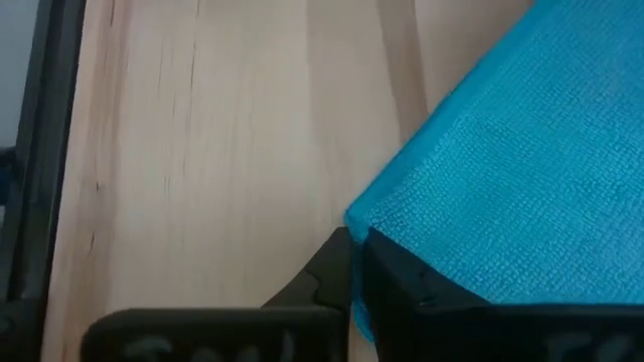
the point at (68, 236) ↔ the point at (76, 320) distance (centimeters): 2.8
the point at (2, 226) ↔ the point at (259, 51) distance (centimeters): 10.6
the point at (332, 167) ↔ the point at (240, 79) distance (centimeters): 4.6
sensor-to-point at (240, 79) distance (centimeters): 11.7
range to the point at (2, 226) (centimeters): 11.0
the point at (68, 236) camera distance (centimeters): 11.1
distance from camera to the point at (332, 167) (centimeters): 10.8
